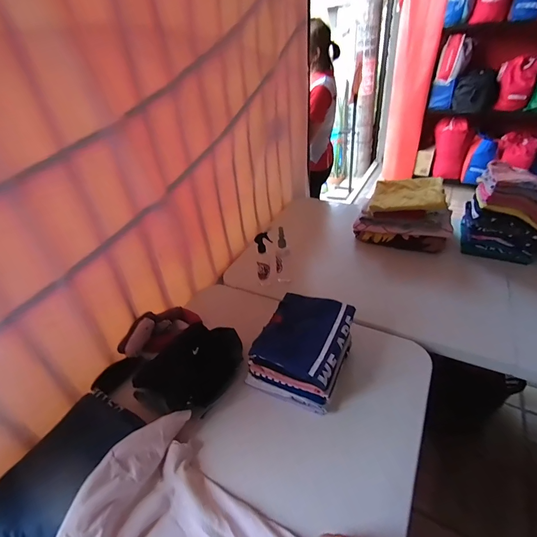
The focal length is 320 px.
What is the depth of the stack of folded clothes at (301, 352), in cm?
81.0
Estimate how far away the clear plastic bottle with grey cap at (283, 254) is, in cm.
110.0
